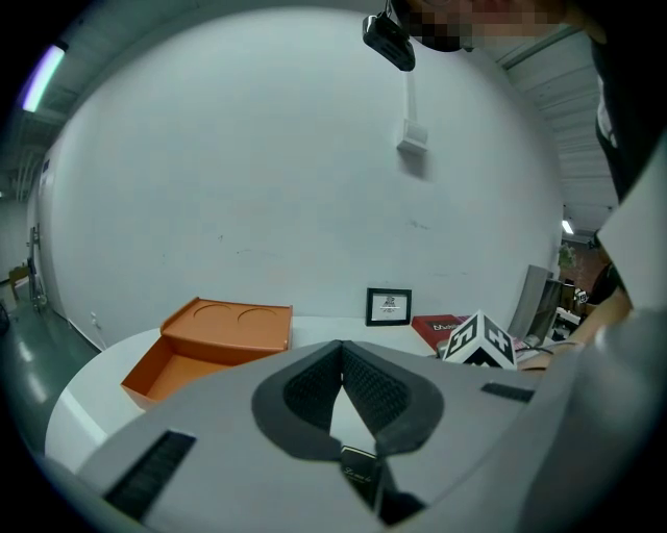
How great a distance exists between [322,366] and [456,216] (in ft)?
2.019

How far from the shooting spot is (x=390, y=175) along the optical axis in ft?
1.331

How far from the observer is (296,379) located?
61 mm

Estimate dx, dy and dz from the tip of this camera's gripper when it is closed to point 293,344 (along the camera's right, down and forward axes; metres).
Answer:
(-0.105, 0.130, 0.229)

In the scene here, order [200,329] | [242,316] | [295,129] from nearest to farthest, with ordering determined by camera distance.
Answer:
[200,329], [242,316], [295,129]

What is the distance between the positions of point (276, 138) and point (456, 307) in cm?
85.5

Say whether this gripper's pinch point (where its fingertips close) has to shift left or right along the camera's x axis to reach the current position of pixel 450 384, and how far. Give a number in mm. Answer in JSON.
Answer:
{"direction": "right", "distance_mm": 39}

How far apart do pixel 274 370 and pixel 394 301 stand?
0.463 m

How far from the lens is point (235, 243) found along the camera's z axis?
0.400 m

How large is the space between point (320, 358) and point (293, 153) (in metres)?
0.470

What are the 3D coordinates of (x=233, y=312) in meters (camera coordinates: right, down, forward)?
(-0.221, 0.103, 0.303)

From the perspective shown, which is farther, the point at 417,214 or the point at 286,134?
the point at 417,214

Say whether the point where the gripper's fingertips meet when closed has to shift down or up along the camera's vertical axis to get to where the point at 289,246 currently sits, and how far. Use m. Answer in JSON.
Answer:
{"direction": "up", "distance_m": 0.108}

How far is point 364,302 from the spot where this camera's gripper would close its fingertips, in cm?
38.3

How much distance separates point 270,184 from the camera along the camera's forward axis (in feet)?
1.244

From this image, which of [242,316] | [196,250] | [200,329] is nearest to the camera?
[200,329]

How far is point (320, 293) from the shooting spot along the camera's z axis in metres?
0.458

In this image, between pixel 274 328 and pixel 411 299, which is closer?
pixel 274 328

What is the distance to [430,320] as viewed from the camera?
440 mm

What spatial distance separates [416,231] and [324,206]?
0.288 meters

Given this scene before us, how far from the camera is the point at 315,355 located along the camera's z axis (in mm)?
83

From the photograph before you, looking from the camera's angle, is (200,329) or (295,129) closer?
(200,329)

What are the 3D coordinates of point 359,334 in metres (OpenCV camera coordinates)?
(0.065, 0.188, 0.407)

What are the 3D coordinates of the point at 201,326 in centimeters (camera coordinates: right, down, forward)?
(-25.3, 11.5, 23.5)

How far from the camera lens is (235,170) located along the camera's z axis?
35.6cm

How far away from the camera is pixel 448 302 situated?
0.520 m

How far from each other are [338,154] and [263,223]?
0.918ft
